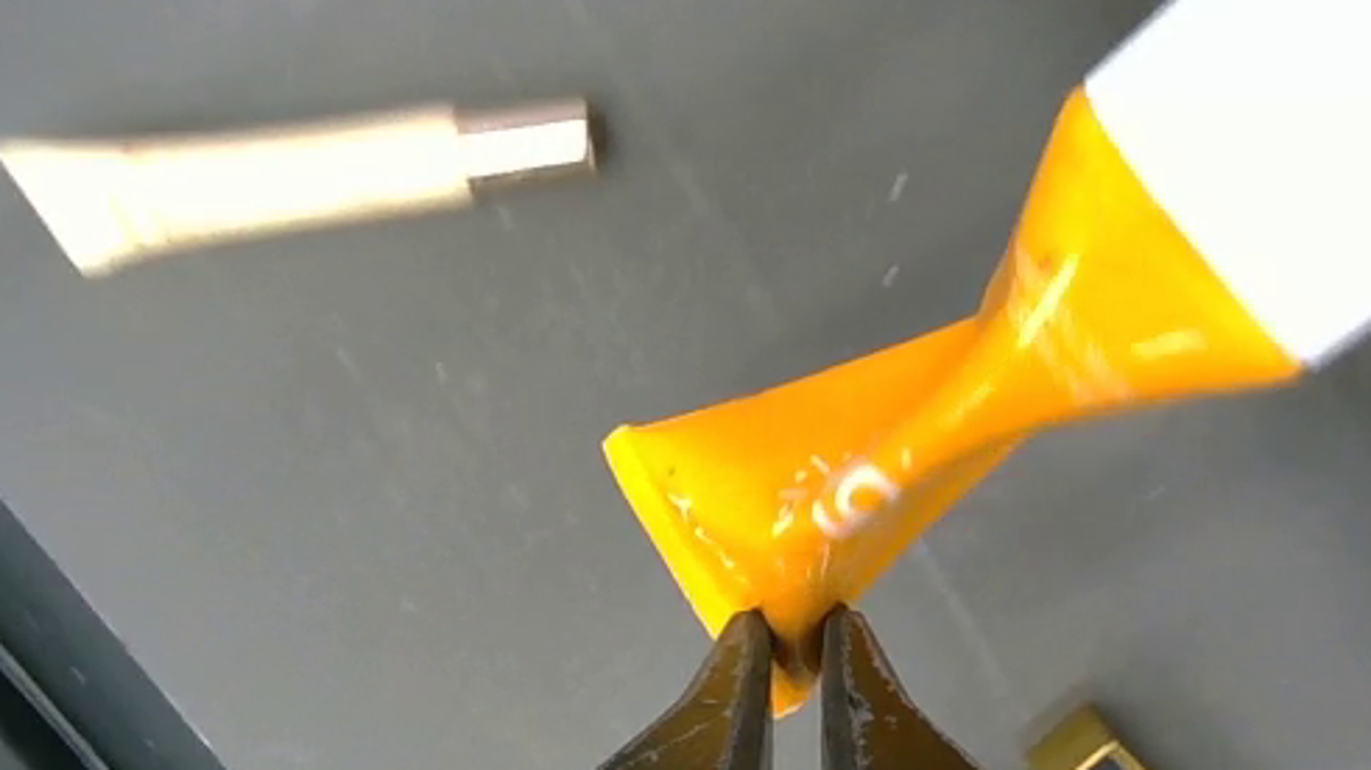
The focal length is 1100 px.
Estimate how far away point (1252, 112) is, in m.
0.120
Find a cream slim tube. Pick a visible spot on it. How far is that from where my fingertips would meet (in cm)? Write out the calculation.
Where the fingertips would meet: pixel (801, 635), depth ≈ 14.9 cm
Cream slim tube: pixel (124, 199), depth ≈ 24.4 cm
Ahead = object depth − fingertip depth = 24.4 − 14.9 = 9.5 cm
Right of the fingertips ≈ -15.5 cm
Down from the fingertips ≈ -8.5 cm
Total distance = √(ahead² + right² + down²) = √(9.5² + (-15.5)² + (-8.5)²) = 20.1 cm
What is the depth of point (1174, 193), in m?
0.123
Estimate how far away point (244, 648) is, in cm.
27.6
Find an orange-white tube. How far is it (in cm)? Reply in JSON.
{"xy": [1310, 140], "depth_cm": 11.9}
